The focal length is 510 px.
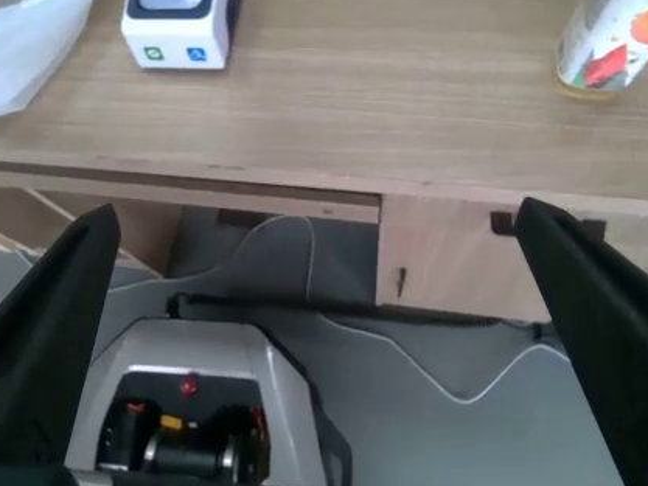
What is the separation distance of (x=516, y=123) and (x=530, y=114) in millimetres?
16

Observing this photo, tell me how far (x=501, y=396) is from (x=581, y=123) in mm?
792

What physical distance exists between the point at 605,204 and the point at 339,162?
22.7 cm

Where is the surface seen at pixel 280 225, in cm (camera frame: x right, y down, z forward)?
(-10.7, -4.2, 123.4)

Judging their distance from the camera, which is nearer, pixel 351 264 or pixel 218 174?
pixel 218 174

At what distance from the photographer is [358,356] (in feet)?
3.770

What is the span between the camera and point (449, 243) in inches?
25.68

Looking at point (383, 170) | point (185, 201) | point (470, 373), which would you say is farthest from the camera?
point (470, 373)

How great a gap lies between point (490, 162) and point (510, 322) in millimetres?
775

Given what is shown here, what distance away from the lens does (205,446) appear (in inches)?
36.84

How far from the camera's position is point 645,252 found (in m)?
0.603

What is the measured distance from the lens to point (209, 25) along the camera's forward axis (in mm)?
460

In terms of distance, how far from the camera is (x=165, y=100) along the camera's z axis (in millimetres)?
503

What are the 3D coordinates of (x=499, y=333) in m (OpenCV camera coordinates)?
(0.379, 0.196, 1.147)

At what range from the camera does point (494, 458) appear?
1.079 meters

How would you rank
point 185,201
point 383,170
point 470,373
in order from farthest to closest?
point 470,373
point 185,201
point 383,170

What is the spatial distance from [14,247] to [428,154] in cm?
112.4

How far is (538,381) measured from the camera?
1119 millimetres

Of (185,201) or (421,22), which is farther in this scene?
(185,201)

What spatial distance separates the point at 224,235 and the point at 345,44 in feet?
2.595

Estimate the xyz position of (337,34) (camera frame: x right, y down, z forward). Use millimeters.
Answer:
(13, -208, 512)

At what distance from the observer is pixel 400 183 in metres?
0.462

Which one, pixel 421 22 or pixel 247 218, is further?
pixel 247 218
